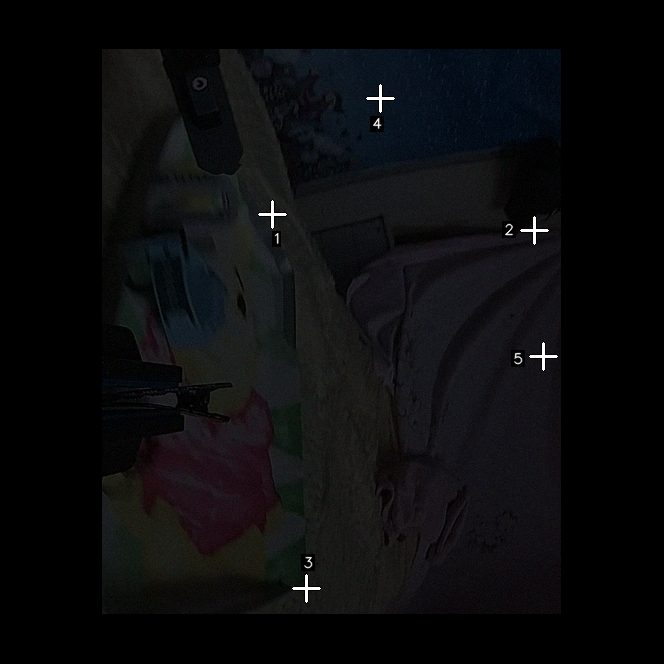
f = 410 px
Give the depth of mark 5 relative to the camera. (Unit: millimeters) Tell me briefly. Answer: Looks like 1640 mm.
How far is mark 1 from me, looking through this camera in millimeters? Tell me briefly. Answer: Its depth is about 503 mm.
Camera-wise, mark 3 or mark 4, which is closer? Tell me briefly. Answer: Mark 3 is nearer the lens.
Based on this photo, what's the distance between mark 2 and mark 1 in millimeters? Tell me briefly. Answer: Around 1588 mm, point to point.
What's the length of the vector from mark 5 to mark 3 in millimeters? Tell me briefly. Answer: They're about 1572 mm apart.
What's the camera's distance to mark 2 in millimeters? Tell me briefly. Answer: Estimated at 1685 mm.
